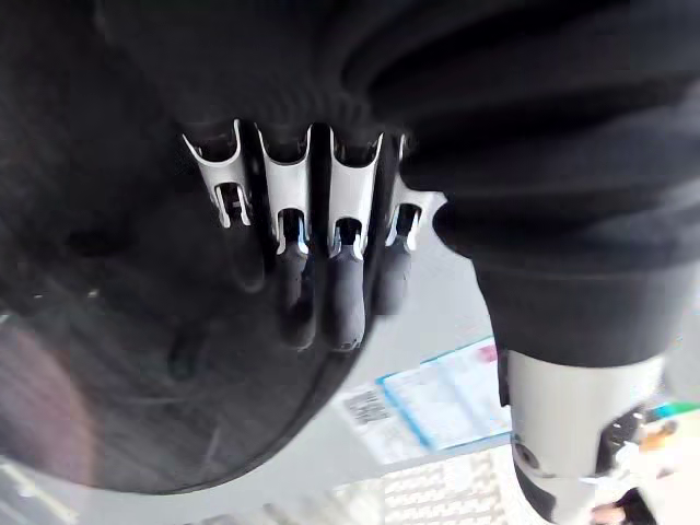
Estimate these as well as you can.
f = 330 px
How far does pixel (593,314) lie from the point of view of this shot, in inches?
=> 2.5
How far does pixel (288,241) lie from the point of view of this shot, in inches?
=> 4.3
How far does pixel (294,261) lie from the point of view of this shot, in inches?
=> 4.3
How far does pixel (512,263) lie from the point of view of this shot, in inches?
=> 2.4
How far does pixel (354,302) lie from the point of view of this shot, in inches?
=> 4.1
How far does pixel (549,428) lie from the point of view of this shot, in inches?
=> 3.4
